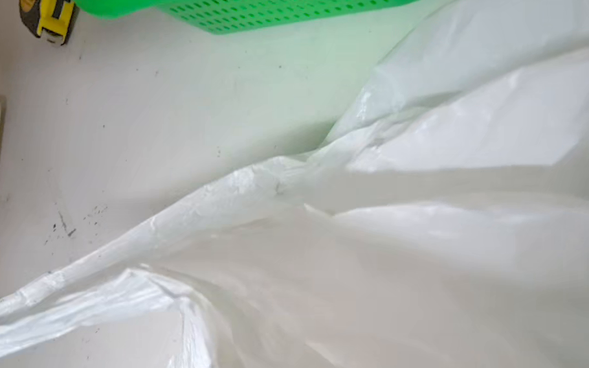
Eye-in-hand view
distance camera to pixel (329, 102) = 28 cm
distance camera to pixel (180, 89) = 36 cm
distance camera to pixel (446, 116) = 20 cm
distance camera to pixel (136, 46) = 40 cm
distance camera to pixel (48, 157) = 45 cm
